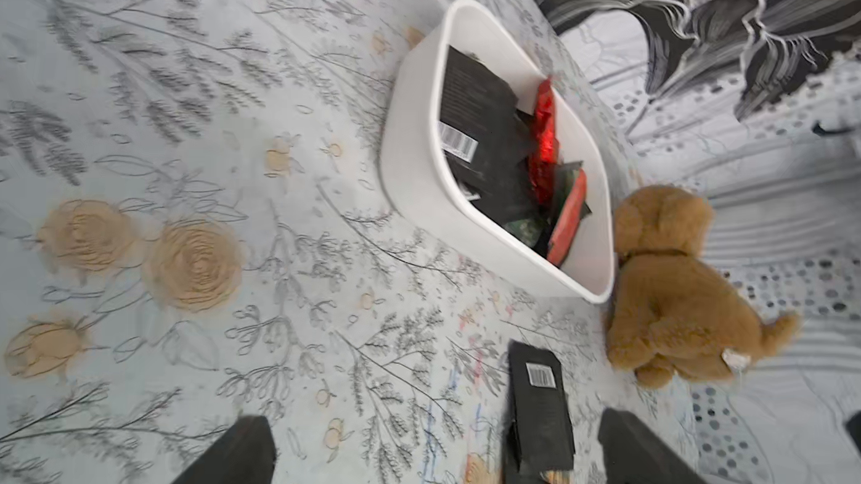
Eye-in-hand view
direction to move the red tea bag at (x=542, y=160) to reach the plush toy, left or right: right
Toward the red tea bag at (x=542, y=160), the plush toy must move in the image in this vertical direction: up.
